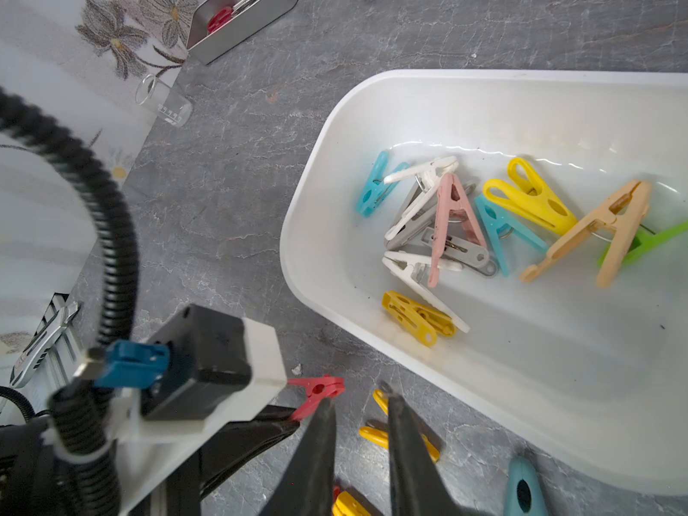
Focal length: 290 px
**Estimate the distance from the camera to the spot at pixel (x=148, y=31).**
Approximately 517 mm

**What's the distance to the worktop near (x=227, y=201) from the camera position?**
Approximately 373 mm

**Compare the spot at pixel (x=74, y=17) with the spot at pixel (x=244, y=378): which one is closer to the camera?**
The spot at pixel (x=244, y=378)

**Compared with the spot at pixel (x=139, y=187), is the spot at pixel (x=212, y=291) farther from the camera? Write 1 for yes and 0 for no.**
0

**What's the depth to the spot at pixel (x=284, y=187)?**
Approximately 327 mm

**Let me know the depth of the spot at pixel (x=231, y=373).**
Approximately 107 mm

